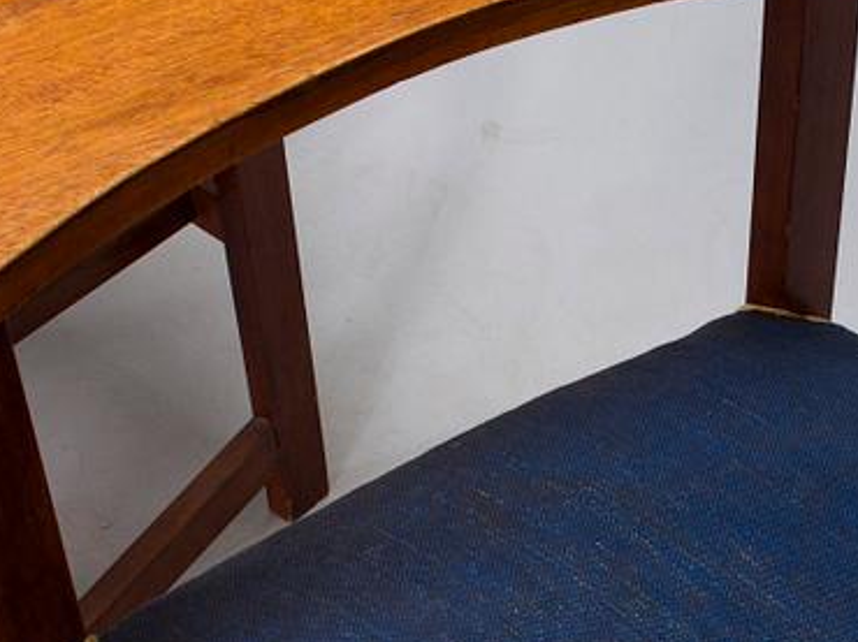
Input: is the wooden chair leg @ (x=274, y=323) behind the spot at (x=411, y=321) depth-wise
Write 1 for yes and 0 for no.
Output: 0
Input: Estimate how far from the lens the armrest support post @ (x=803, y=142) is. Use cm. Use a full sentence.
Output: The range from the camera to the armrest support post @ (x=803, y=142) is 158.7 cm.
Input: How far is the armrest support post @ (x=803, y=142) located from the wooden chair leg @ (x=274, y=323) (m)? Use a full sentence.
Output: The actual distance between the armrest support post @ (x=803, y=142) and the wooden chair leg @ (x=274, y=323) is close to 0.566 m.
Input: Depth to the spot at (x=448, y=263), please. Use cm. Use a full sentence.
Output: Along the camera's viewing axis, the spot at (x=448, y=263) is 242.4 cm out.
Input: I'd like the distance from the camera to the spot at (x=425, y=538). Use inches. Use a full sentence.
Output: The camera sees the spot at (x=425, y=538) at a depth of 58.3 in.
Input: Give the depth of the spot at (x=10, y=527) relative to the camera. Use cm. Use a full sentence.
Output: In this image, the depth of the spot at (x=10, y=527) is roughly 139.8 cm.
